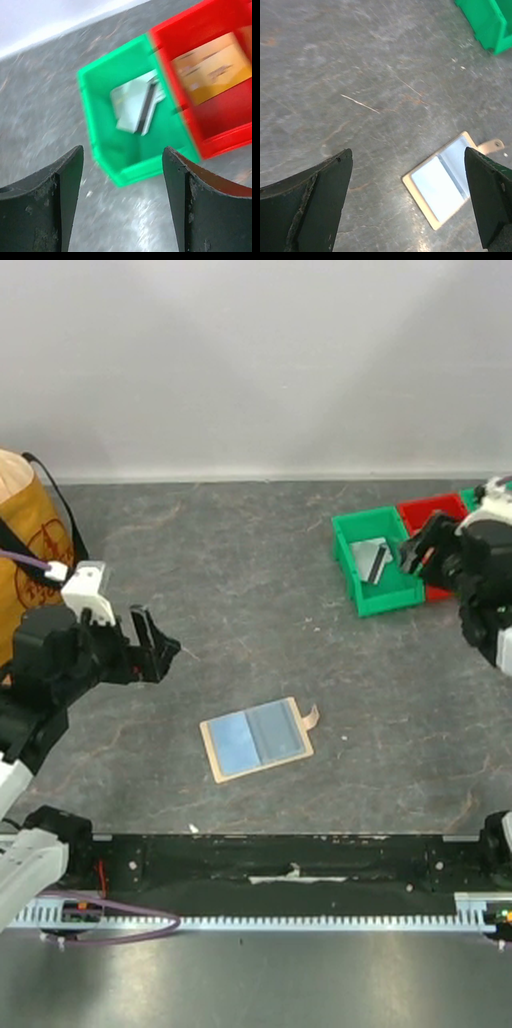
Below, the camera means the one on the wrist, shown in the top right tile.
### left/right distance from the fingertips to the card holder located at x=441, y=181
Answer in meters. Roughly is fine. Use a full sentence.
The TCP must translate sideways to align with the card holder located at x=441, y=181, by 0.06 m right.

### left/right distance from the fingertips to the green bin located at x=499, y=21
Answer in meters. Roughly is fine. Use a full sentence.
The TCP must translate sideways to align with the green bin located at x=499, y=21, by 0.18 m right.

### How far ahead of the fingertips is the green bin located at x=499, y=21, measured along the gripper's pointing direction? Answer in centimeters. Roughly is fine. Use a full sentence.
The along-axis distance from the fingertips to the green bin located at x=499, y=21 works out to 33 cm.

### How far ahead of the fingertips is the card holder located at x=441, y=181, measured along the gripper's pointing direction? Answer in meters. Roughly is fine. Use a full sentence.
The remaining forward travel before the fingers are even with the card holder located at x=441, y=181 is 0.08 m.

